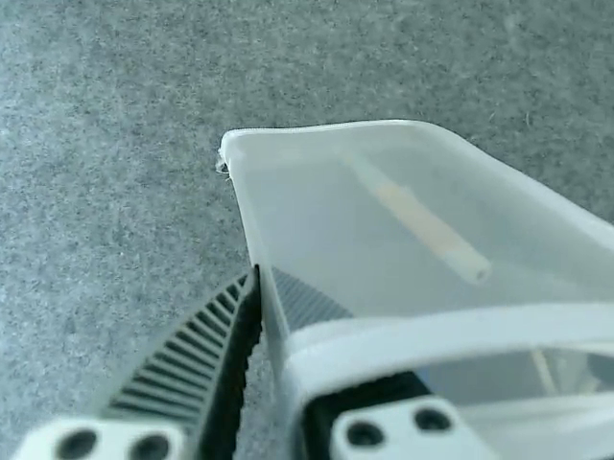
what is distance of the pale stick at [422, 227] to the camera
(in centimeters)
19.1 cm

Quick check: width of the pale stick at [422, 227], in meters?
0.013 m

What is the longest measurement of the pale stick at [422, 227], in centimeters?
7.9 cm

